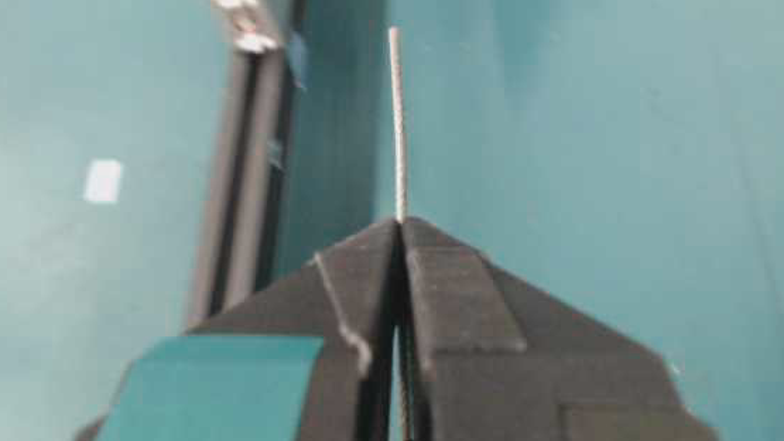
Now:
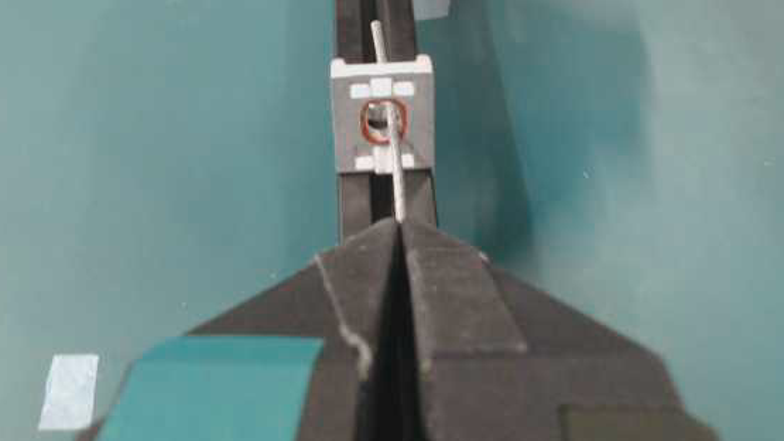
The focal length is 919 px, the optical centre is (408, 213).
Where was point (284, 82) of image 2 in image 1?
out of view
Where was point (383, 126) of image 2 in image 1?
[252, 23]
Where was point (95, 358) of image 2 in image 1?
[117, 164]
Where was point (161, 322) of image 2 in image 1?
[155, 144]
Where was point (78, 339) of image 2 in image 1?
[109, 154]
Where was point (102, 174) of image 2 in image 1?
[131, 59]
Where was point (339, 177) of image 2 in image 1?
[235, 54]
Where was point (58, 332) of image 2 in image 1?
[99, 150]
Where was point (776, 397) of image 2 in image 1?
[508, 186]
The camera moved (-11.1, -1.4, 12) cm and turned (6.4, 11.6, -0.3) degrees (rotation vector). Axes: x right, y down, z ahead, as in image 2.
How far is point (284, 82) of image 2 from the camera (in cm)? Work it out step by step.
Match in image 1: out of view, so can't triangulate
Estimated depth ≈ 25.4 cm
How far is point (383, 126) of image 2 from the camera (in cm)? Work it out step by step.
Match in image 1: (252, 23)
Lens distortion: small
Corrected for the turn = (252, 23) rotated by (-6.4, -11.6, 0.3) degrees = (56, 119)
Parallax in x = 56 - 383 = -327 px
Pixels from centre = 56 - 408 = -352 px
Depth = (focal length × move right - pixels from centre × move ahead) / parallax = (919 × (-11.1) - (-352) × 12) / (-327) = (-10200.9 - (-4224)) / (-327) = -5976.9 / (-327) = 18.3 cm
